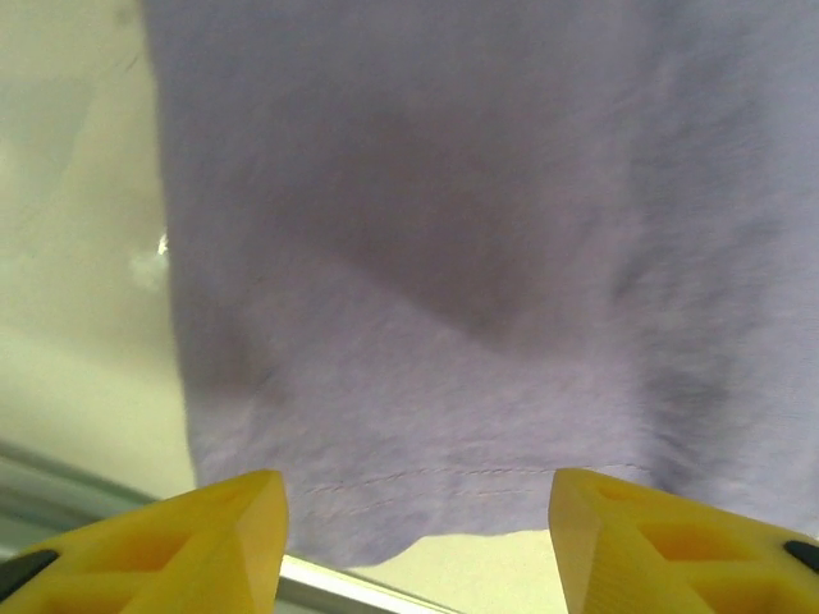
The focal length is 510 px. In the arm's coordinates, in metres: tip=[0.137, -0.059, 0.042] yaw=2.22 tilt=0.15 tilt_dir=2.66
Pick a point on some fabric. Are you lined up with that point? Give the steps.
Fabric: at (493, 243)
Spot straight below the gripper: (401, 407)
Gap right in the picture ≈ 0.019 m
Gap up in the picture ≈ 0.040 m
Picture right, in the arm's axes = (cos(yaw), sin(yaw)) = (cos(2.22), sin(2.22)) = (-0.605, 0.797)
Picture up, in the arm's axes = (-sin(yaw), cos(yaw)) = (-0.797, -0.605)
Move = gap right * picture right + gap up * picture up = 0.019 * (-0.605, 0.797) + 0.040 * (-0.797, -0.605) = (-0.043, -0.009) m
Goal = tip + move = (0.137, -0.059) + (-0.043, -0.009) = (0.094, -0.068) m
Length of the move = sqrt((-0.043)^2 + (-0.009)^2) = 0.044 m
Lined up (within 0.02 m)? 0.044 >= 0.02, so no
